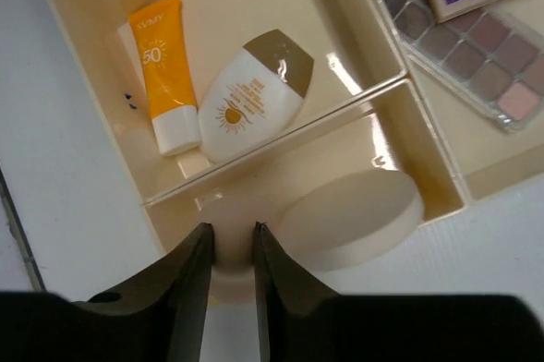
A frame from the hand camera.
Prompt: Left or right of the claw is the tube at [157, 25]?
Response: Left.

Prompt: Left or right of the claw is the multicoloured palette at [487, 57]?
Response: Right.

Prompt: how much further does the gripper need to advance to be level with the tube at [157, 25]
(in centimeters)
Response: 17.7 centimeters.

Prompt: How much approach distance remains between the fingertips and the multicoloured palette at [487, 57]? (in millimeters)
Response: 129 millimeters.

